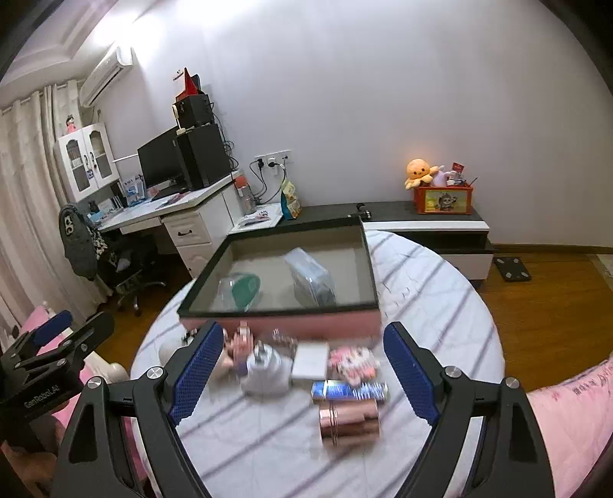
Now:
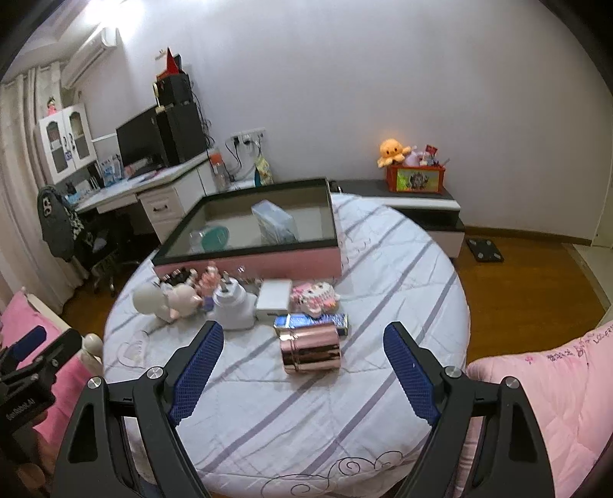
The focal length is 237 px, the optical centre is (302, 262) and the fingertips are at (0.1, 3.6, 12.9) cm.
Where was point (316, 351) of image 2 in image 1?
[355, 425]
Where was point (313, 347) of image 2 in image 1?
[352, 423]
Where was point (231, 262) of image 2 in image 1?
[265, 322]
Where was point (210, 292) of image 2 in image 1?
[242, 358]
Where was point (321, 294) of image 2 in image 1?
[361, 363]
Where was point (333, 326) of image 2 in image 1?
[372, 401]
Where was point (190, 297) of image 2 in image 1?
[222, 360]
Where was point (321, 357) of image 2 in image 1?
[360, 430]
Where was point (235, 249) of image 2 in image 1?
[270, 311]
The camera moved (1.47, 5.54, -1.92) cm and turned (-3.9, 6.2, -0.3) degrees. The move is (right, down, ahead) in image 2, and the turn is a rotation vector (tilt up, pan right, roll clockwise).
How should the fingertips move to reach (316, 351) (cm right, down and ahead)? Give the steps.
In image 1: (355, 425)
Lens distortion: too large to triangulate
Depth by eye ≈ 19.4 cm
Right of the camera ≈ 1.2 cm
Down from the camera ≈ 7.7 cm
From the fingertips = (right, down, depth) - fingertips = (1.2, 7.7, 19.4) - (0.1, 3.6, 12.9) = (1.1, 4.1, 6.5) cm
If I closed now, would that point be between the fingertips? no
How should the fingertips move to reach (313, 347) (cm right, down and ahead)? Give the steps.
In image 1: (352, 423)
Lens distortion: too large to triangulate
Depth by eye ≈ 19.5 cm
Right of the camera ≈ 0.9 cm
Down from the camera ≈ 7.3 cm
From the fingertips = (right, down, depth) - fingertips = (0.9, 7.3, 19.5) - (0.1, 3.6, 12.9) = (0.8, 3.7, 6.6) cm
If I closed now, would that point be between the fingertips? no
